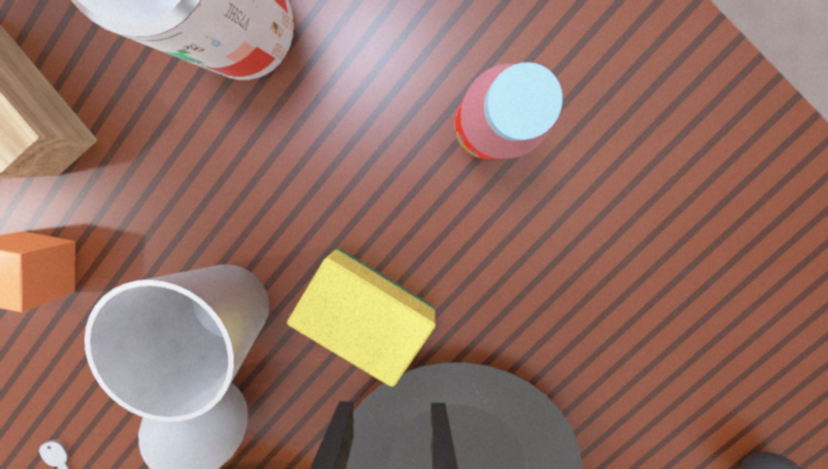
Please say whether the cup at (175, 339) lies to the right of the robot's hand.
no
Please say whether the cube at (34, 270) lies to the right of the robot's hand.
no
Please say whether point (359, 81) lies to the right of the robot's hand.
no
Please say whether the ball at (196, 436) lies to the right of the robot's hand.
no
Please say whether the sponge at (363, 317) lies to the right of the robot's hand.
no
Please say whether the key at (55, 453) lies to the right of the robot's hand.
no
